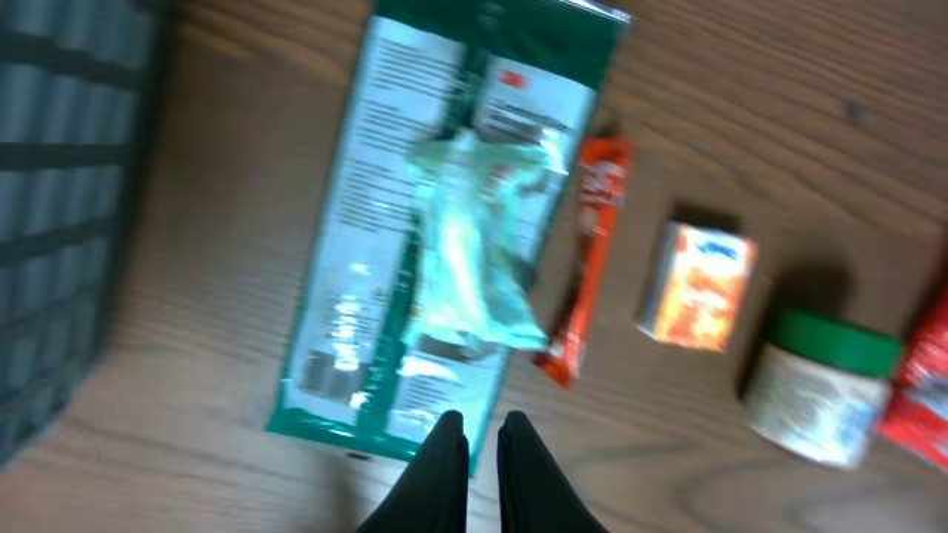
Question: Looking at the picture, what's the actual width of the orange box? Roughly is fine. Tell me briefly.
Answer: Side to side, the width of the orange box is about 2 inches.

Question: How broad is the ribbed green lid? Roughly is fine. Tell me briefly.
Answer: The breadth of the ribbed green lid is about 1 inch.

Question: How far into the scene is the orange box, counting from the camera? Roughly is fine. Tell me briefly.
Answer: Along the camera's viewing axis, the orange box is 11 inches out.

